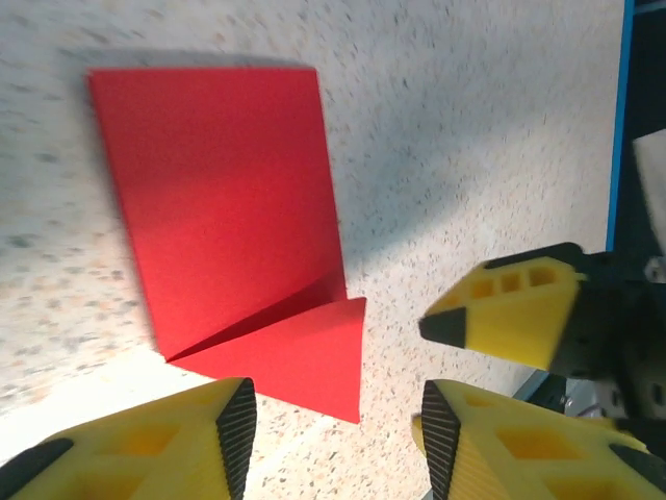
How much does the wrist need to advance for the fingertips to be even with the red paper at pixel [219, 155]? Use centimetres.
8.8 cm
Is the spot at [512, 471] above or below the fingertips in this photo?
below
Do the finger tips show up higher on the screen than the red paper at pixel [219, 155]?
no
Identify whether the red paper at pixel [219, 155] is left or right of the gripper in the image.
left
